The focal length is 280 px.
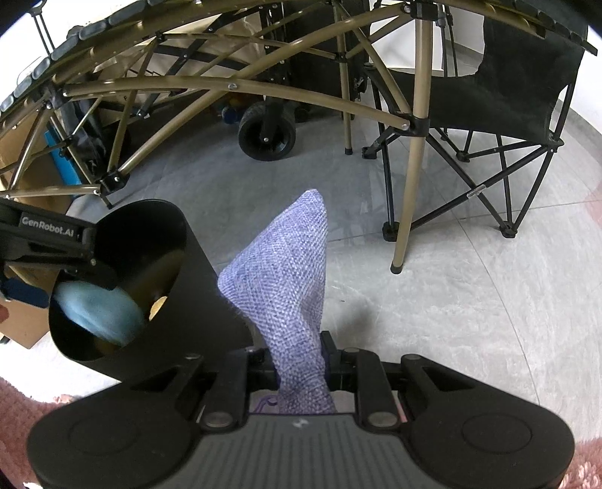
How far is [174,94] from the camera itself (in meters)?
0.534

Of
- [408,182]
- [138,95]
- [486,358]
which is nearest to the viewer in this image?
[408,182]

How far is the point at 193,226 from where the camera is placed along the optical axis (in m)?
0.682

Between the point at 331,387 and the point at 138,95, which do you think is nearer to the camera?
the point at 331,387

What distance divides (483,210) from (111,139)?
115.6cm

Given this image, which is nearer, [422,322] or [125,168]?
[125,168]

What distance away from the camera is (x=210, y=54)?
541mm

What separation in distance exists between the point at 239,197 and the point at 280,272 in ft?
2.123

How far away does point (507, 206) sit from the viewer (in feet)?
1.805

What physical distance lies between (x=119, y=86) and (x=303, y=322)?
11.48 inches

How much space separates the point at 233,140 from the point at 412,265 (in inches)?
30.00

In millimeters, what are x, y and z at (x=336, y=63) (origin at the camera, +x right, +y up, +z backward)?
(108, 657, -705)

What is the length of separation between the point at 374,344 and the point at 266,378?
403mm

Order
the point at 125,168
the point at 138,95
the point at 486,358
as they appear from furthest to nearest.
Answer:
the point at 138,95, the point at 486,358, the point at 125,168

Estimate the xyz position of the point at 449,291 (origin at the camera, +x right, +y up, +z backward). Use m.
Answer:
(0.288, -0.041, -0.498)

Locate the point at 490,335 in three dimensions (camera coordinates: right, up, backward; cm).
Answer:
(35.4, -12.2, -43.3)

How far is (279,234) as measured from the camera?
143 mm

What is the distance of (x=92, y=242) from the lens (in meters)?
0.126

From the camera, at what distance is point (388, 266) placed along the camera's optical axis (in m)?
0.547

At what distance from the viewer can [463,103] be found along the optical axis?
0.407m

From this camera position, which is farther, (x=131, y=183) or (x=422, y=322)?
(x=131, y=183)

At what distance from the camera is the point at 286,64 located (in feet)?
1.901

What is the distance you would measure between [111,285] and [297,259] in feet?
0.485
